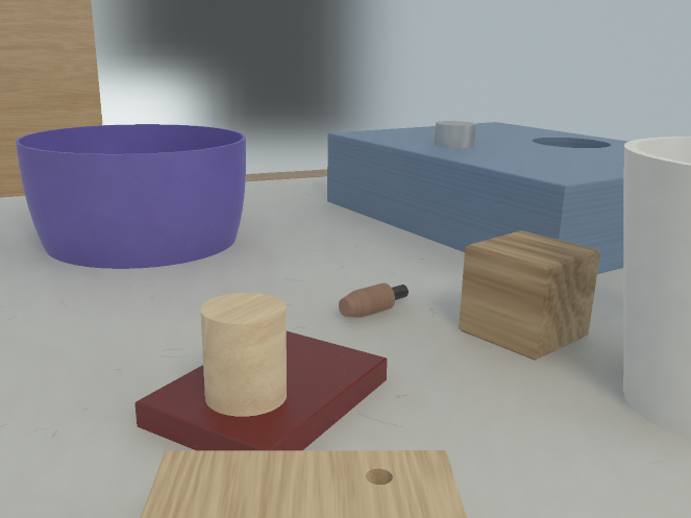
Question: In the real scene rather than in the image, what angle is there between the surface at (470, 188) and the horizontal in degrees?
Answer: ~90 degrees

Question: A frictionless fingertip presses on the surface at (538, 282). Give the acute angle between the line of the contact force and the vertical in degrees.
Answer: ~90 degrees

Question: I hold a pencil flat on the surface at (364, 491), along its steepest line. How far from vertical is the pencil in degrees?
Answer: ~90 degrees

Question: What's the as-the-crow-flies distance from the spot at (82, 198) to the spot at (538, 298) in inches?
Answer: ~7.9in

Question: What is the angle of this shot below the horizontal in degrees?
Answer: ~17 degrees

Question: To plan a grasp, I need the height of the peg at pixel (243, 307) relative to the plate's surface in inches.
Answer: ~1.1in

